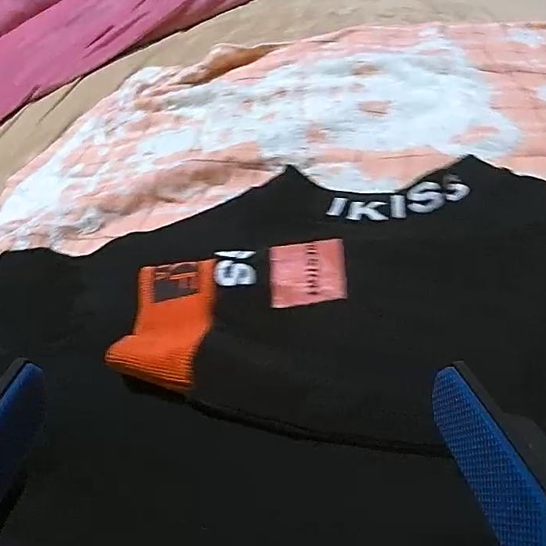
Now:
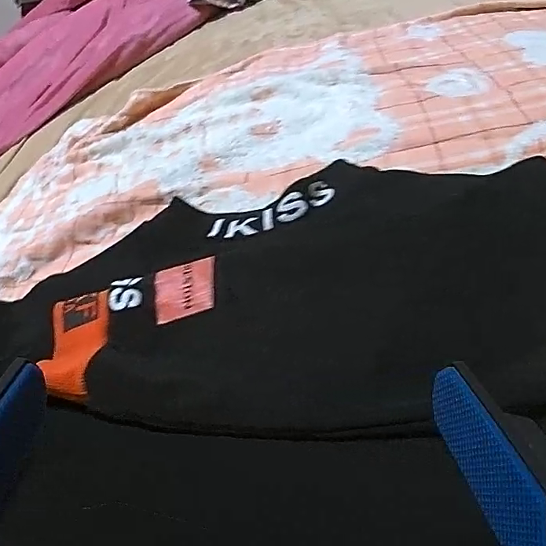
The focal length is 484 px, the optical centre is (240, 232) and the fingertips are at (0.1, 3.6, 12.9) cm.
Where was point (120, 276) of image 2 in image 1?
[226, 247]
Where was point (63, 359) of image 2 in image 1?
[154, 337]
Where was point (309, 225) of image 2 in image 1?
[445, 220]
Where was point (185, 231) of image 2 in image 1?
[299, 205]
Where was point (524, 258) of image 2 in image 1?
out of view
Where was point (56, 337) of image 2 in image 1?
[142, 309]
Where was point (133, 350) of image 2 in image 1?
[245, 336]
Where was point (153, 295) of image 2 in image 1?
[268, 274]
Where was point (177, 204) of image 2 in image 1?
[291, 173]
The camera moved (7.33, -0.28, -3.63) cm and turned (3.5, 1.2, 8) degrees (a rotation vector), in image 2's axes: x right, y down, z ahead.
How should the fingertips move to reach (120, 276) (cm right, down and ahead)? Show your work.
In image 1: (226, 247)
Lens distortion: small
Without the rotation = (226, 247) rotated by (-3.5, -1.2, -8) degrees = (220, 279)
Disparity in x = 220 - 120 = 100 px
Pixels from centre = 220 - 240 = -20 px
Depth = (focal length * move right - pixels from centre * move ahead) / disparity = (484 * 7.33 - (-20) * (-3.63)) / 100 = (3547.72 - 72.6) / 100 = 3475.12 / 100 = 34.8 cm
Right of the camera ≈ -8.8 cm
Down from the camera ≈ 3.3 cm
From the fingertips = (right, down, depth) - fingertips = (-8.8, 3.3, 34.8) - (0.1, 3.6, 12.9) = (-8.9, -0.3, 21.9) cm
Between the fingers? no
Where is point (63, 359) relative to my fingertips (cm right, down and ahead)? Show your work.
In image 1: (154, 337)
Lens distortion: too large to triangulate
Estimated depth ≈ 29.4 cm
Right of the camera ≈ -11.6 cm
Down from the camera ≈ 8.3 cm
From the fingertips = (right, down, depth) - fingertips = (-11.6, 8.3, 29.4) - (0.1, 3.6, 12.9) = (-11.7, 4.7, 16.5) cm
Between the fingers? no
